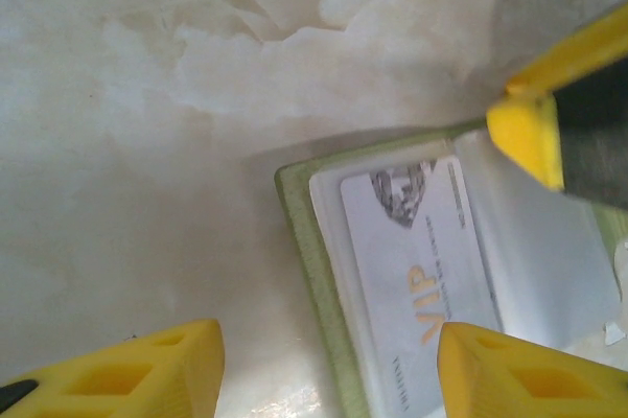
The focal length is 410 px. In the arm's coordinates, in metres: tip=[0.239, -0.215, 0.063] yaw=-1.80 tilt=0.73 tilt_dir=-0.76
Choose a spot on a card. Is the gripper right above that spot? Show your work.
Card: at (416, 251)
Spot straight below the gripper: (270, 313)
Error right in the picture ≈ 0.048 m
Error up in the picture ≈ 0.022 m
Picture right, in the arm's axes = (cos(yaw), sin(yaw)) = (cos(-1.80), sin(-1.80)) = (-0.227, -0.974)
Picture up, in the arm's axes = (-sin(yaw), cos(yaw)) = (0.974, -0.227)
Move = error right × picture right + error up × picture up = 0.048 × (-0.227, -0.974) + 0.022 × (0.974, -0.227) = (0.011, -0.052) m
New position = tip + move = (0.239, -0.215) + (0.011, -0.052) = (0.250, -0.267) m
Length of the move = √(0.011² + (-0.052)²) = 0.053 m
Lined up (within 0.02 m)? 0.053 ≥ 0.02, so no
